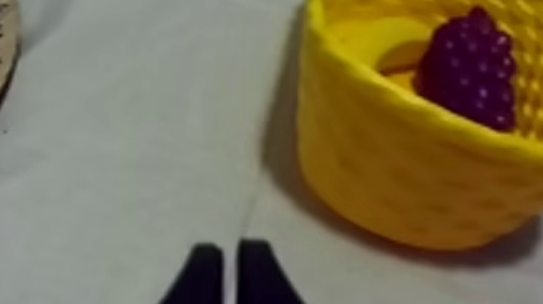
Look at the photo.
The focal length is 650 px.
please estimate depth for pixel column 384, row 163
roughly 29.5 centimeters

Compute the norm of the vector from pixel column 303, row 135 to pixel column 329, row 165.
roughly 2.3 centimeters

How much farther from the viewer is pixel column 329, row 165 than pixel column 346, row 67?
roughly 4.9 centimeters

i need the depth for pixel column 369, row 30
roughly 43.8 centimeters

